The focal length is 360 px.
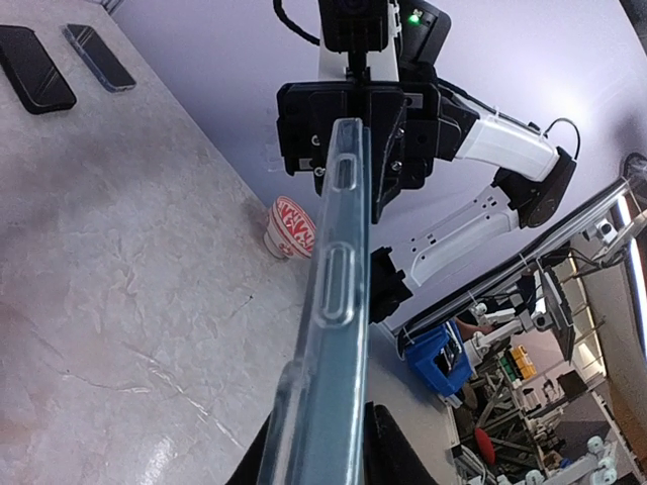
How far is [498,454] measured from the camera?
280.5cm

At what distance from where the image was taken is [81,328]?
218 mm

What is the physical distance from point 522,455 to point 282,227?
3599 millimetres

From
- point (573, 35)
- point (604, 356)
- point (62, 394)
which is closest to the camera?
point (62, 394)

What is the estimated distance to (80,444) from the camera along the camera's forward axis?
0.543ft

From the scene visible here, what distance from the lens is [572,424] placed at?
2612 mm

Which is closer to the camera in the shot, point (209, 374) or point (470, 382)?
point (209, 374)

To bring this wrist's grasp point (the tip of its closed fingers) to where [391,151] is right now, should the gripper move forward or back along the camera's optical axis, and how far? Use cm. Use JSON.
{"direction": "forward", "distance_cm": 9.9}

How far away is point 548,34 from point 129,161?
0.77 m

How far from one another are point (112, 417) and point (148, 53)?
708 mm

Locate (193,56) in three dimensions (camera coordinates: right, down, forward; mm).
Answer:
(-263, -377, 618)

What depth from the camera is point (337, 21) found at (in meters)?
0.16

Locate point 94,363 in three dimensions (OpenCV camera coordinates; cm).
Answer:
(-16.7, 8.7, 21.2)

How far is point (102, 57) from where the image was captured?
41.1 centimetres

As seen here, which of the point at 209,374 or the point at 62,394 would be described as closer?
the point at 62,394

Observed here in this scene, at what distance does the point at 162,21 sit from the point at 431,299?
85.8 cm

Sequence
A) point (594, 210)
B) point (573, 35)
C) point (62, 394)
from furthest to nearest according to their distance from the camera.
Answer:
point (594, 210) → point (573, 35) → point (62, 394)

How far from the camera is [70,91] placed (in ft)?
1.04

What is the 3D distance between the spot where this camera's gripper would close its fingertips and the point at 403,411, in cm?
60.3

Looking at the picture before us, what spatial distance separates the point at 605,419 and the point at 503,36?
372.2cm

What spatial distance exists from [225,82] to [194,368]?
55.6 centimetres

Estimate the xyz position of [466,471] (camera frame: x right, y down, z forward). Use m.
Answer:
(0.340, 0.545, 0.688)

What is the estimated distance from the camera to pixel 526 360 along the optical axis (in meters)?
3.37

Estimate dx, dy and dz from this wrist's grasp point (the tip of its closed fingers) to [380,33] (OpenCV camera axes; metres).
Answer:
(0.028, -0.159, 0.067)

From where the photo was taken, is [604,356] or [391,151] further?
[604,356]

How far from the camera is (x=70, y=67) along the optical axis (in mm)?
351

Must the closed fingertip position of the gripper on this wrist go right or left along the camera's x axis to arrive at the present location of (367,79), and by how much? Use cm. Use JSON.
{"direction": "right", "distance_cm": 2.5}
